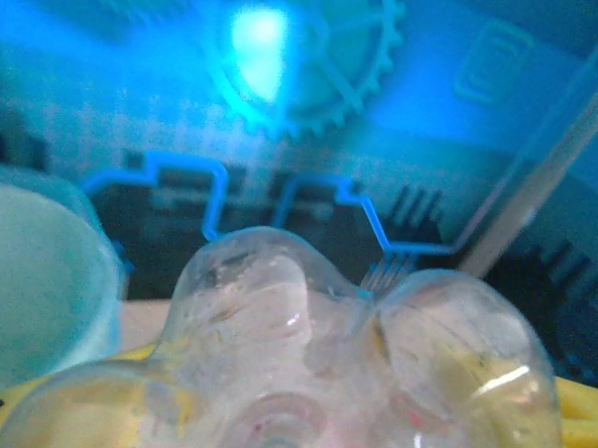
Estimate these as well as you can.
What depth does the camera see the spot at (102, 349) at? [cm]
28.6 centimeters.
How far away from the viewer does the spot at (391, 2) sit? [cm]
50.0 centimeters.
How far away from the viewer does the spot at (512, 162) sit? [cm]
78.1 centimeters.
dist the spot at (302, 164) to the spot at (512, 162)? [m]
0.460 meters.
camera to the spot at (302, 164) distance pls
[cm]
61.4 centimeters.
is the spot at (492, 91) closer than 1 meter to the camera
Yes.
